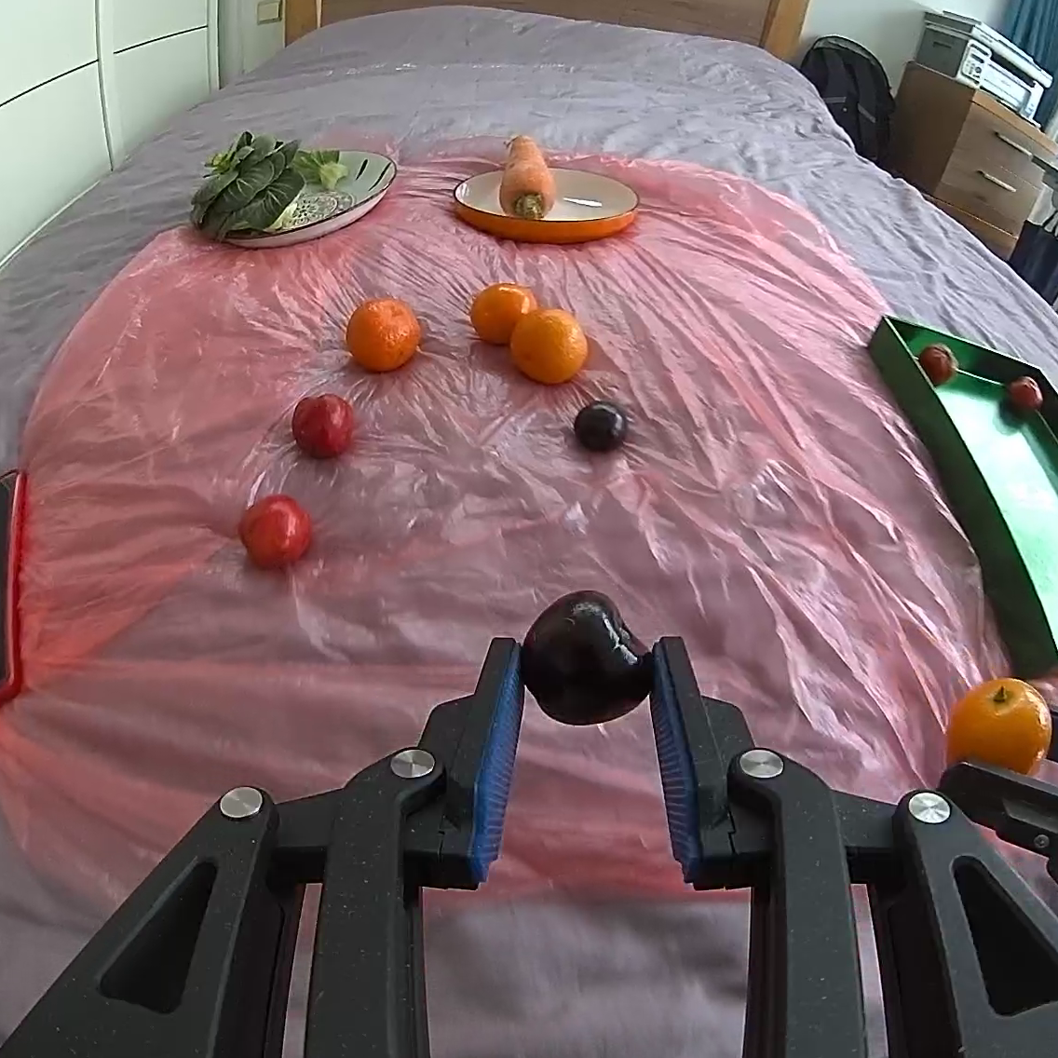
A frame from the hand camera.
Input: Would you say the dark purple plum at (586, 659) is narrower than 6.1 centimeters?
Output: yes
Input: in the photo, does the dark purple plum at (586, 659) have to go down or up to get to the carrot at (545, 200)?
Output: up
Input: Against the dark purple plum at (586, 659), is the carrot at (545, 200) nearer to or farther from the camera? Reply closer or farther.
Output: farther
